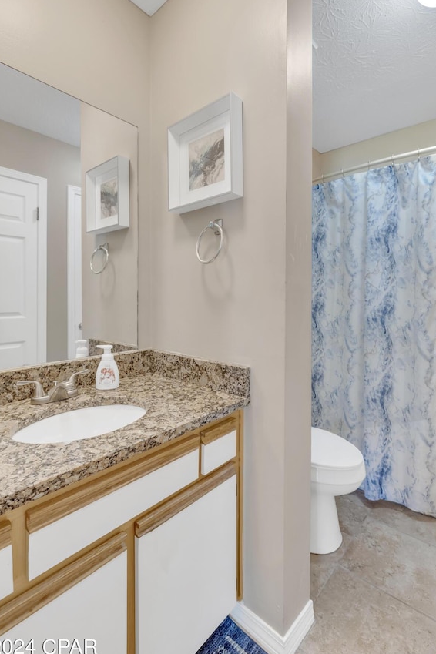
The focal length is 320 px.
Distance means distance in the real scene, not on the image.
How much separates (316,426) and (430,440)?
733 millimetres

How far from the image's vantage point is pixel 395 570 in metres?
1.55

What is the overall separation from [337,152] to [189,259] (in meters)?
1.97

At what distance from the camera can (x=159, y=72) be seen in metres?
1.44

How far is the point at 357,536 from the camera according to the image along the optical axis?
1770mm

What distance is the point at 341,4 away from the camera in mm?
1328

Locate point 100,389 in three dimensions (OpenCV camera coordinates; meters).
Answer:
(-0.46, 0.24, 1.29)

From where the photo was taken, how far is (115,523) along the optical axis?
819 millimetres

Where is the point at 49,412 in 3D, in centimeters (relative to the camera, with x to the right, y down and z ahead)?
(-55, 28, 107)

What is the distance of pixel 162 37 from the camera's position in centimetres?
142

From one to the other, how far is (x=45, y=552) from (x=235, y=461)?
0.65 meters

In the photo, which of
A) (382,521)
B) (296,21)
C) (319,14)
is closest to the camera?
(296,21)

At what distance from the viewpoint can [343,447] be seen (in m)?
1.73

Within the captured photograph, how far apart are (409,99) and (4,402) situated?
267 cm

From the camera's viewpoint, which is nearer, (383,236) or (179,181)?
(179,181)

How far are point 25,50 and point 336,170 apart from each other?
220cm

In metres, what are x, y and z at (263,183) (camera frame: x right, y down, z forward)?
(0.16, -0.49, 1.08)

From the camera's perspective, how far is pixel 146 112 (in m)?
1.50

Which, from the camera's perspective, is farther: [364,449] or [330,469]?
[364,449]

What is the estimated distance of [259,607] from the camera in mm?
1227

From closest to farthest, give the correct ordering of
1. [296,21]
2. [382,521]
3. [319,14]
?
1. [296,21]
2. [319,14]
3. [382,521]

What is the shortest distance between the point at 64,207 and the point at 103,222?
0.17 meters

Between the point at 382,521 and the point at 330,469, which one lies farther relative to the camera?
the point at 382,521
